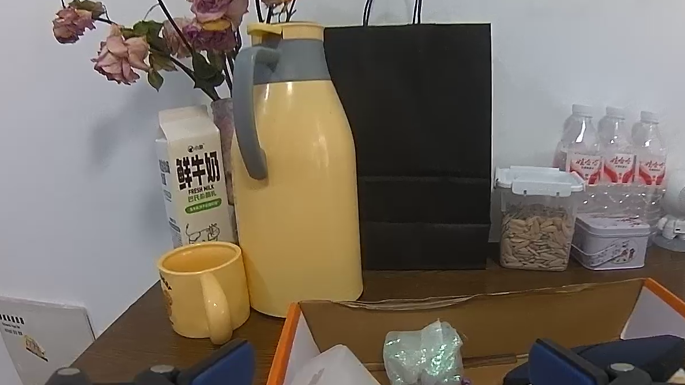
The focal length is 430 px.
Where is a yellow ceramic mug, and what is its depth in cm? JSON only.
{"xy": [204, 289], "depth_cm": 37.7}
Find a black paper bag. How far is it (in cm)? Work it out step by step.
Location: (413, 86)
Edges: (407, 24), (413, 269)
Size in the image = √((413 - 407)² + (269 - 24)²) = 245 px
Actual size ≈ 31.8 cm
Depth = focal length × actual size / size in the image = 430 × 31.8 / 245 = 55.8 cm
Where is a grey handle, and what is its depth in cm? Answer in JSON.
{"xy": [243, 86], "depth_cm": 34.4}
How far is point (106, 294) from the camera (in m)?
0.748
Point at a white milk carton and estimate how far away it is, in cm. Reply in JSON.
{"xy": [188, 151], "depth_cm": 48.0}
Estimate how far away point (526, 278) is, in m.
0.546
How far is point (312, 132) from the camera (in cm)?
40.8
